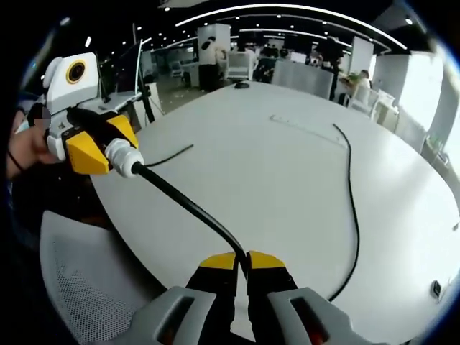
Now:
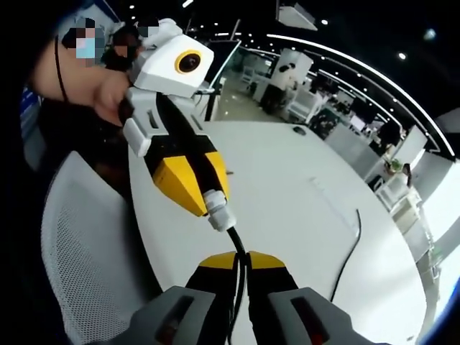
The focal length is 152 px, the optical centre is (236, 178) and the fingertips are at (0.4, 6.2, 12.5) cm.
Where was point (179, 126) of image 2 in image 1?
[82, 116]
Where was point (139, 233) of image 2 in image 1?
[131, 250]
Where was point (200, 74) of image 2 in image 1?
[93, 74]
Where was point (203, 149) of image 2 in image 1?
[105, 119]
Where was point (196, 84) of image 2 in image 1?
[93, 83]
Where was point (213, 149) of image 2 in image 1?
[115, 115]
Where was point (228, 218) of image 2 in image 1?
[127, 154]
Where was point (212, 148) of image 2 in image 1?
[114, 114]
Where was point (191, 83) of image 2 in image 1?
[88, 85]
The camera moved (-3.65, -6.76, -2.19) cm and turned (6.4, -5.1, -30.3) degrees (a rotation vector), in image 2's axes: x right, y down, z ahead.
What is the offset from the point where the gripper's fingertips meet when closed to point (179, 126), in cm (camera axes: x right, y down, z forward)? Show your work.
Same point in image 1: (82, 116)
Lens distortion: too large to triangulate
Depth by eye: about 13.3 cm
Right of the camera: about -5.5 cm
Down from the camera: about -5.0 cm
Offset = (right, down, depth) - fingertips = (-5.5, -5.0, 13.3) - (0.4, 6.2, 12.5) = (-5.9, -11.2, 0.8) cm
Would the fingertips close on that exact spot? no
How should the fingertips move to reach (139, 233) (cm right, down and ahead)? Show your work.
Same point in image 1: (131, 250)
Lens distortion: too large to triangulate
Depth by eye: about 25.6 cm
Right of the camera: about -20.2 cm
Down from the camera: about 11.6 cm
Offset = (right, down, depth) - fingertips = (-20.2, 11.6, 25.6) - (0.4, 6.2, 12.5) = (-20.6, 5.4, 13.1) cm
Would the fingertips close on that exact spot? no
